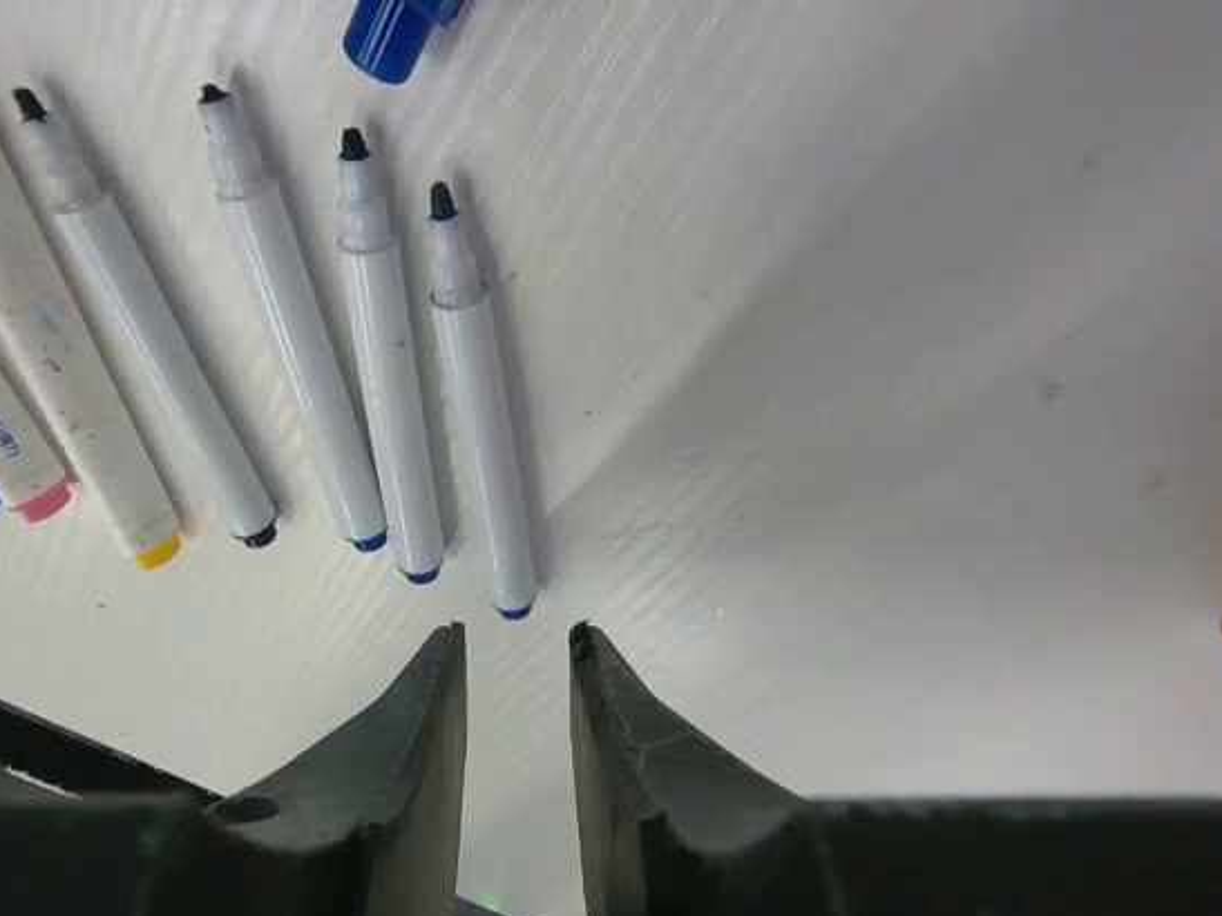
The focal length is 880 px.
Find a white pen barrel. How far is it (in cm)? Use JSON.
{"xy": [123, 291], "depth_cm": 13.8}
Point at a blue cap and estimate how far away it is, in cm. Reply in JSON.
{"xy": [387, 50], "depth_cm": 10.1}
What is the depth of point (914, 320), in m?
0.12
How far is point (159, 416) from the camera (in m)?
0.16
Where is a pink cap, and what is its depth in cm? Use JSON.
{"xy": [41, 508], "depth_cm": 17.8}
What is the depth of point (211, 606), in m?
0.21
